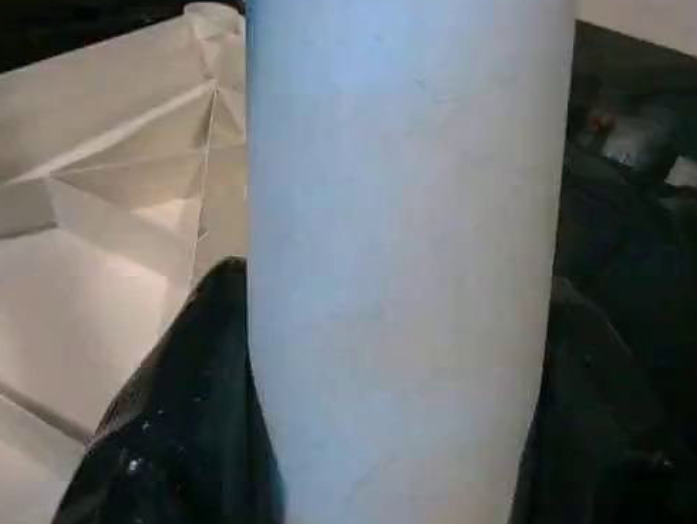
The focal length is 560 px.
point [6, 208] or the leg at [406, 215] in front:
The leg at [406, 215]
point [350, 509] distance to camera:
7.5 centimeters
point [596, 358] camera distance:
7.5 centimeters
